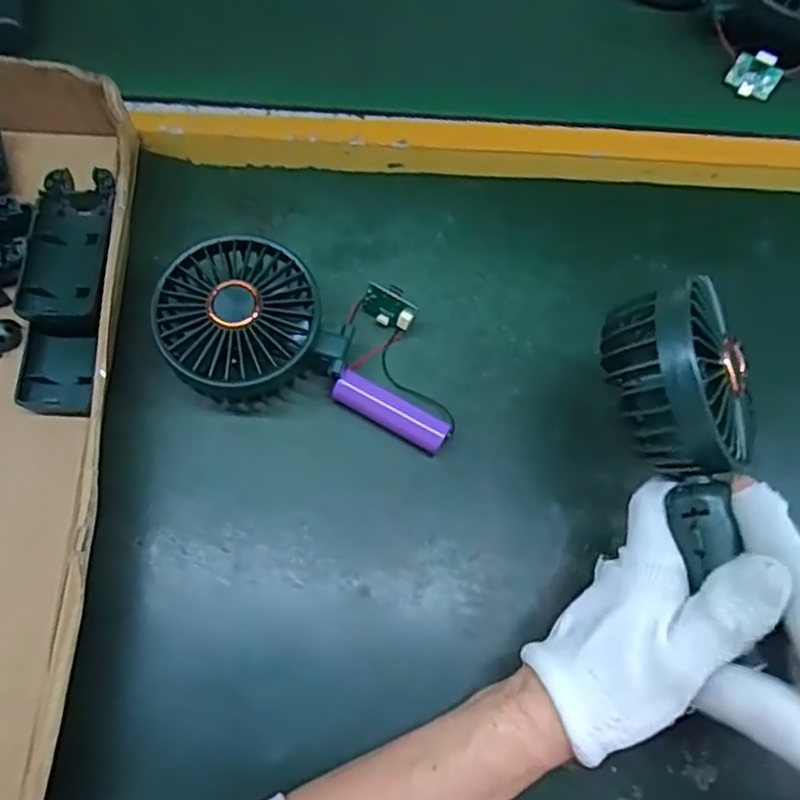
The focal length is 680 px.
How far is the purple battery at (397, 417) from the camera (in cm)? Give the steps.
Edge pixels: (335, 380), (444, 442)
Physical size ≈ 6.8 cm
Apparent size = √((444 − 335)² + (442 − 380)²) = 125 px
Depth = focal length × physical size ÷ apparent size = 680 × 6.8 ÷ 125 = 37.0 cm
